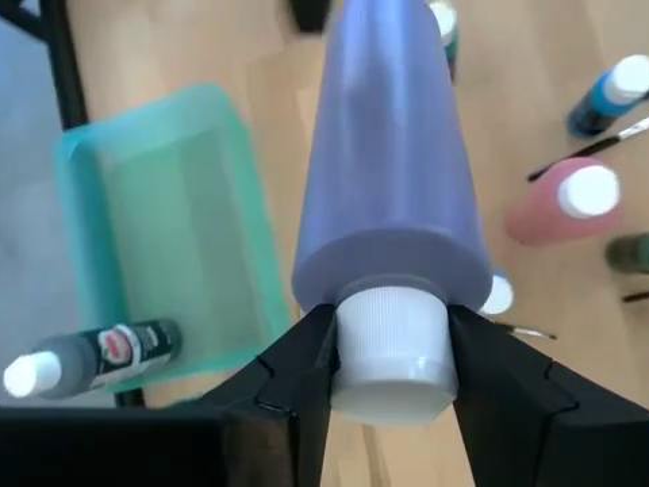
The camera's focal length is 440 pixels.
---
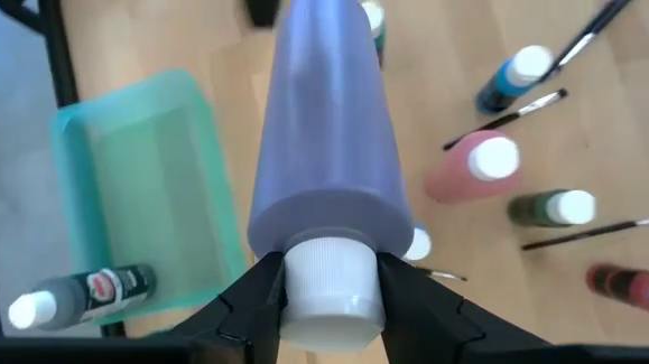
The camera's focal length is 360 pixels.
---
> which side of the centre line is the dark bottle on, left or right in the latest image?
Left
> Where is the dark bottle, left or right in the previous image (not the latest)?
Left
